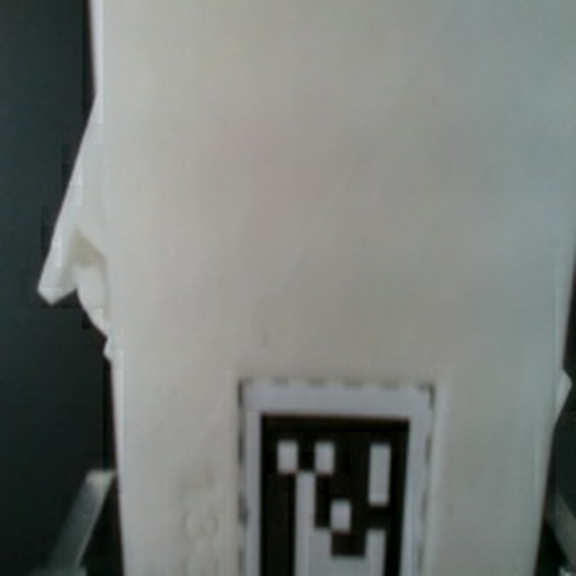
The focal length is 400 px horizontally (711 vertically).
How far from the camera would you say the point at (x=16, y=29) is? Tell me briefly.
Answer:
Somewhere near 0.215m.
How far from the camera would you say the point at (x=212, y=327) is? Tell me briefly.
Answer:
Somewhere near 0.065m.
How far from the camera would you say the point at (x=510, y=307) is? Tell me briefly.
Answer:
Somewhere near 0.065m.
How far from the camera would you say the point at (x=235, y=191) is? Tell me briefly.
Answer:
Somewhere near 0.062m.
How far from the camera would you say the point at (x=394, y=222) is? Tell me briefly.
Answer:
Somewhere near 0.063m.
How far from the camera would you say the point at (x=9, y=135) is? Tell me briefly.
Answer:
Somewhere near 0.219m.
